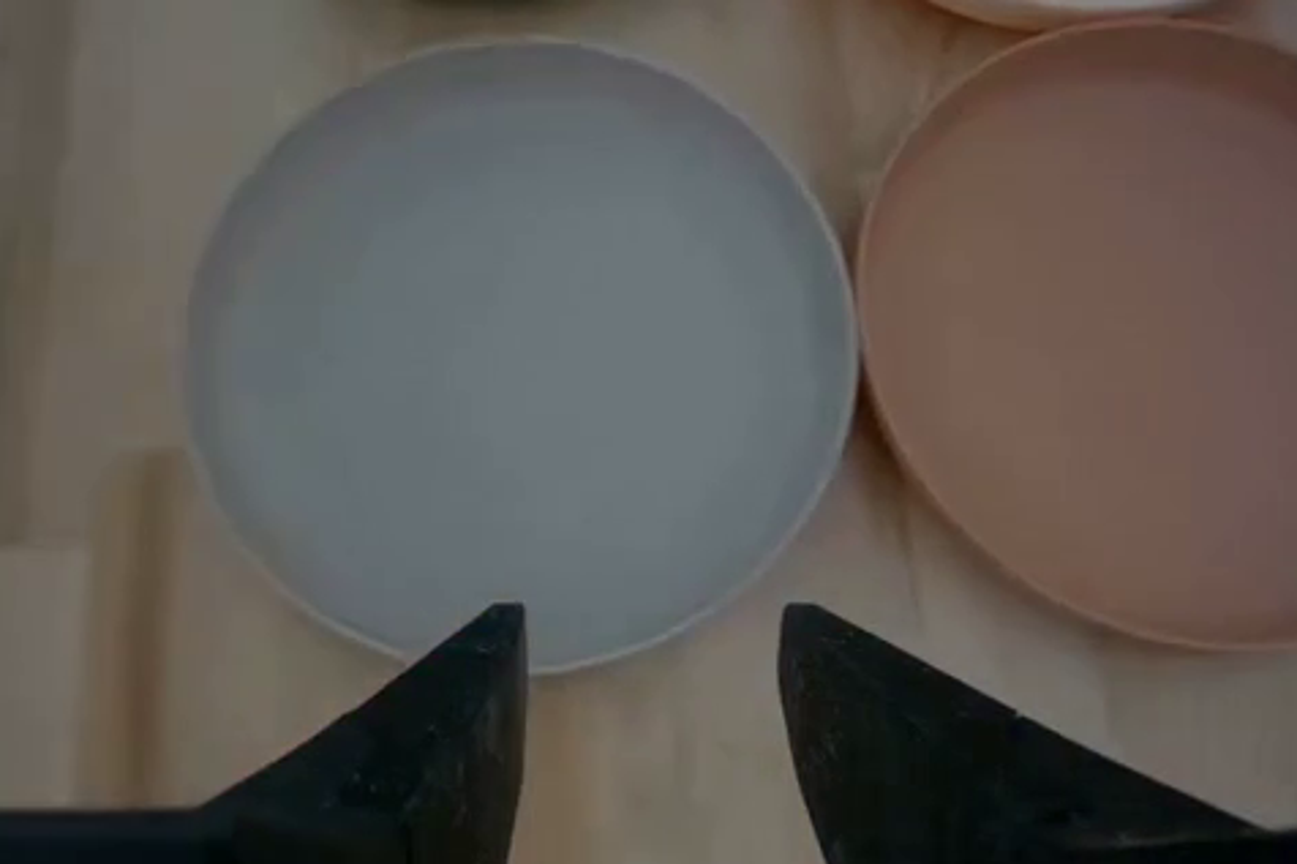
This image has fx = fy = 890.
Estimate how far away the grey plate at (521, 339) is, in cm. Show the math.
True size ≈ 19.0 cm
Edges: (287, 590), (747, 129)
Size in pixels = √((747 − 287)² + (590 − 129)²) = 651 px
Distance from the camera = focal length × true size / size in pixels = 890 × 19.0 / 651 = 26.0 cm
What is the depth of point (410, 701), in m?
0.078
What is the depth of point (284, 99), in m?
0.278
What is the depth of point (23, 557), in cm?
24.3
